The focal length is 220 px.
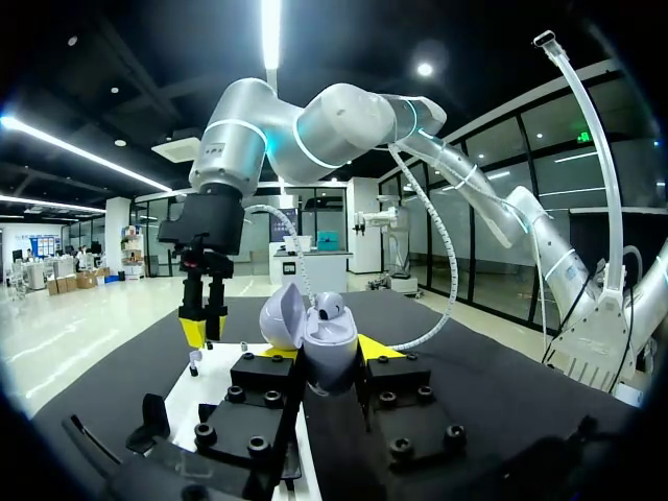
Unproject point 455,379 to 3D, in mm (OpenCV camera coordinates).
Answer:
(149, 158, 215)

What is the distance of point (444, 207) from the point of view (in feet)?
10.33

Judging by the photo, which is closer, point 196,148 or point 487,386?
point 487,386

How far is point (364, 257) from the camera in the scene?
14.717 ft

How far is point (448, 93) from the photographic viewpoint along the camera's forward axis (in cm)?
194.9

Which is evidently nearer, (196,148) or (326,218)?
(196,148)

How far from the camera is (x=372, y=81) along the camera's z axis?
6.845 feet

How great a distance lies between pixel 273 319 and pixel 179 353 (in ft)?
1.04

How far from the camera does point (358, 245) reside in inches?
175.51

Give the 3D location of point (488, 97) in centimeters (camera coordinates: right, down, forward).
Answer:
(193.6, -200.7, 175.5)

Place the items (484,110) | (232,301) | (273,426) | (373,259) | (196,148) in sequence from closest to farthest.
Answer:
(273,426), (232,301), (484,110), (196,148), (373,259)

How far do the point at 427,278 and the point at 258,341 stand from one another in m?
3.49

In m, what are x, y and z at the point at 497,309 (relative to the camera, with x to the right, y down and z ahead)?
(1.903, 0.657, 2.057)

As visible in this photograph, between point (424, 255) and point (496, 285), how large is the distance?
60.91 inches

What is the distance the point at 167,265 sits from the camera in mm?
4384

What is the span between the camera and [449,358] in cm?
27.1

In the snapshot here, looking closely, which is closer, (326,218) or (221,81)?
(221,81)

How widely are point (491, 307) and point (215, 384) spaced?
284.7cm

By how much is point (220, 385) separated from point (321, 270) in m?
2.29

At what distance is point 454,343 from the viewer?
316 mm

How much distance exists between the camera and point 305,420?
0.552ft

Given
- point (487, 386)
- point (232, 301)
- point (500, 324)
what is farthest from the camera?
point (500, 324)

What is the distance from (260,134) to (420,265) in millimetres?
3788
